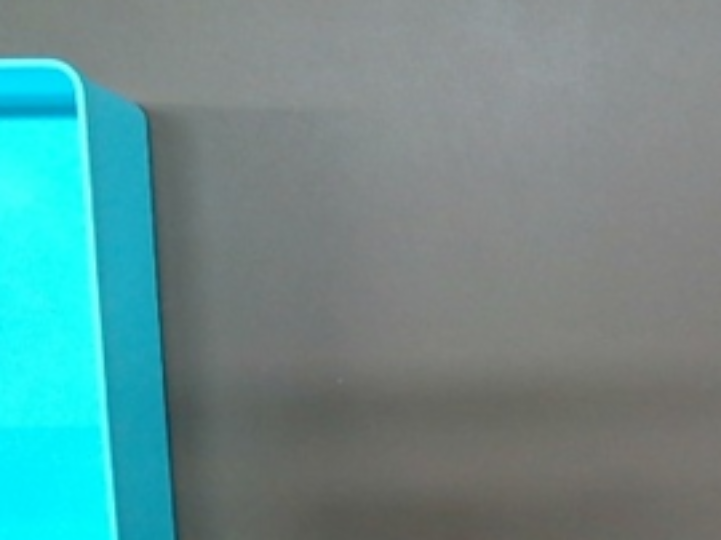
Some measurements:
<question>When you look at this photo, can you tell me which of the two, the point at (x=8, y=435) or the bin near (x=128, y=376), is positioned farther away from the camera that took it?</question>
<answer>The point at (x=8, y=435).</answer>
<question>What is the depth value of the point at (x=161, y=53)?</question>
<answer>55.4 centimeters.</answer>
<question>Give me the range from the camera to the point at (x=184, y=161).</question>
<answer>55.7 centimeters.</answer>
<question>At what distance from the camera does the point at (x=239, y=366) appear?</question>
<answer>56.3 centimeters.</answer>
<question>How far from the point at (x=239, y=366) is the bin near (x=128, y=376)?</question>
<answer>7.7 centimeters.</answer>
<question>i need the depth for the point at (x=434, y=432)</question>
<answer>54.9 centimeters.</answer>
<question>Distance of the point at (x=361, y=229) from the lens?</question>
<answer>54.5 centimeters.</answer>
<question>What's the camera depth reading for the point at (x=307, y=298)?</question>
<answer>55.4 centimeters.</answer>
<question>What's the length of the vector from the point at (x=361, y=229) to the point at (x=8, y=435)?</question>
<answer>25.2 centimeters.</answer>
